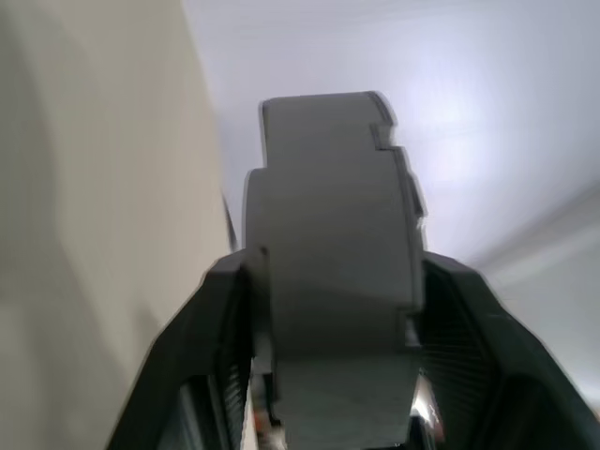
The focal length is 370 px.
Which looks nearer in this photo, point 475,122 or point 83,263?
point 83,263

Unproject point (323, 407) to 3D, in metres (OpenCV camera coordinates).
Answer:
(0.006, 0.042, 0.084)

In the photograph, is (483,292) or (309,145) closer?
(483,292)

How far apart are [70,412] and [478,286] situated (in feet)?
0.424

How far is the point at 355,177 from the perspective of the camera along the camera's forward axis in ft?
0.281

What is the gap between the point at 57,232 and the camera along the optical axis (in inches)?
5.13

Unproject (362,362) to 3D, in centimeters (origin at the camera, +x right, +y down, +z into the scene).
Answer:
(1.3, 2.8, 7.5)

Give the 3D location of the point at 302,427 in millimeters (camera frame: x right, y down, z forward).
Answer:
(1, 49, 88)

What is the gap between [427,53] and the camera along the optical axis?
0.636m

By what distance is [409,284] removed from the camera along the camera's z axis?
0.075 meters

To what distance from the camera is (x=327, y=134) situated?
3.73 inches

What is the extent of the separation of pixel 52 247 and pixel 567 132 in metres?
1.017

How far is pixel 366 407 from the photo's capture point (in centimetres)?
8.5

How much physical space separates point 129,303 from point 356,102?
0.142 meters

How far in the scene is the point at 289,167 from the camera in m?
0.089

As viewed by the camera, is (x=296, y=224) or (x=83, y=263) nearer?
(x=296, y=224)

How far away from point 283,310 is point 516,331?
4.3cm

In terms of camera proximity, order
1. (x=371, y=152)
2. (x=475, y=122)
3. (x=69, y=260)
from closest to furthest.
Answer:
(x=371, y=152), (x=69, y=260), (x=475, y=122)

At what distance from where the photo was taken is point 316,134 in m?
0.095

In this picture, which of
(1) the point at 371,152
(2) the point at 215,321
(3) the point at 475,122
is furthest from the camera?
(3) the point at 475,122

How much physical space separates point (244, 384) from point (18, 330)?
7.0 cm

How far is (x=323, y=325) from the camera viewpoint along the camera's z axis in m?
0.074

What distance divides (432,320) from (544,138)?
947mm
